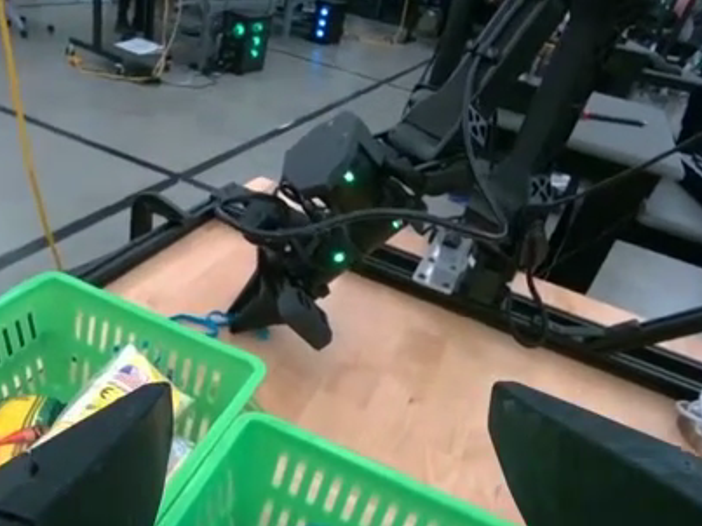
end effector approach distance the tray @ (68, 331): 0.140 meters
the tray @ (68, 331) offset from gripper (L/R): left by 0.108 meters
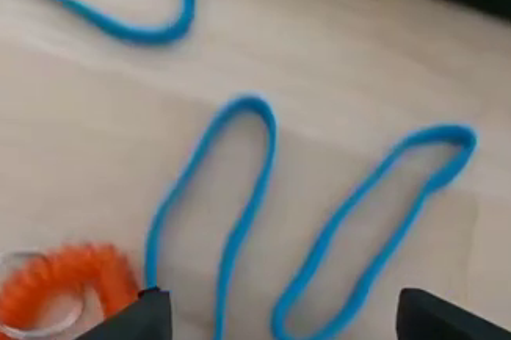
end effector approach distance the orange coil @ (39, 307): 0.011 meters
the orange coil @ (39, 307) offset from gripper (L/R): left by 0.058 meters
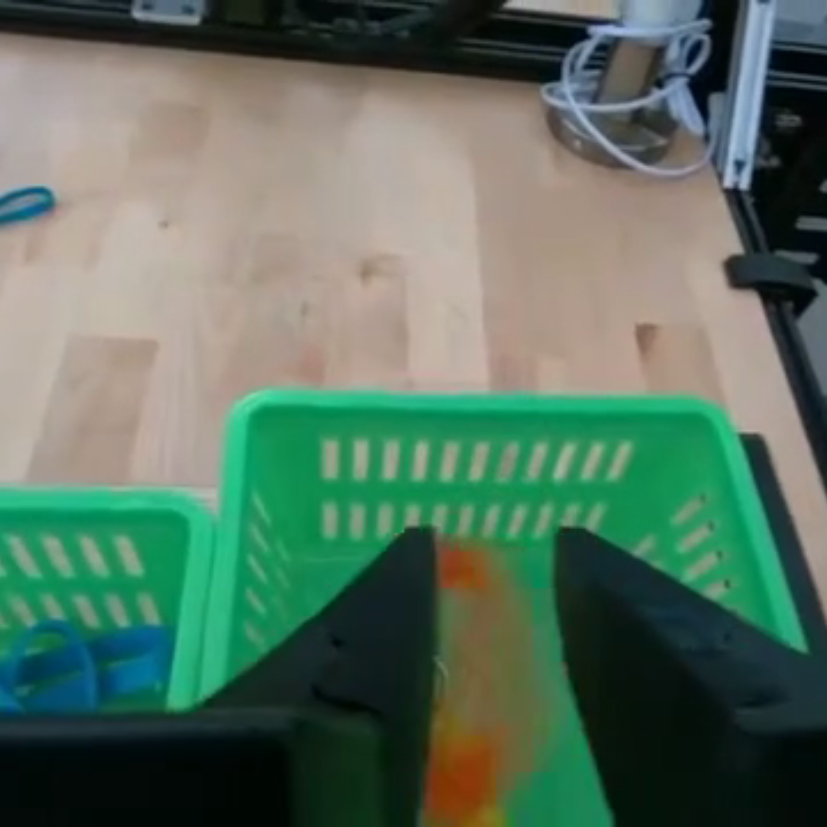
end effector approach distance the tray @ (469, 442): 0.065 meters
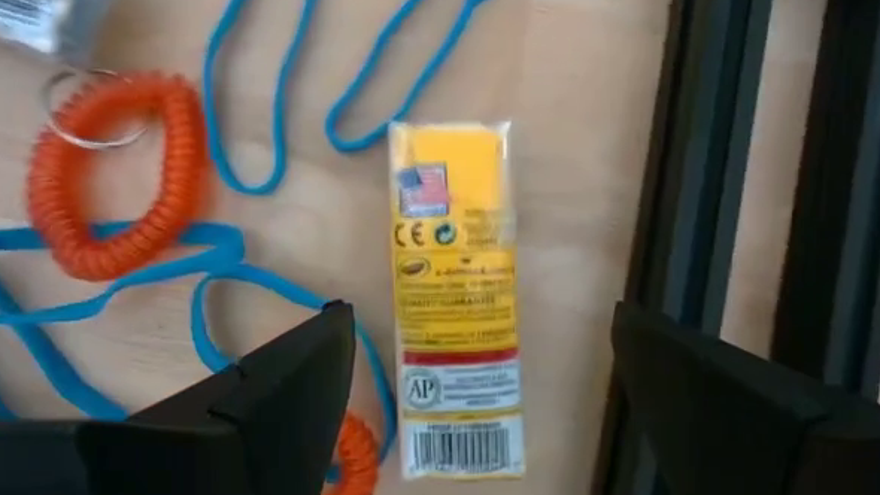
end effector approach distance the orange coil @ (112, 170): 0.034 meters
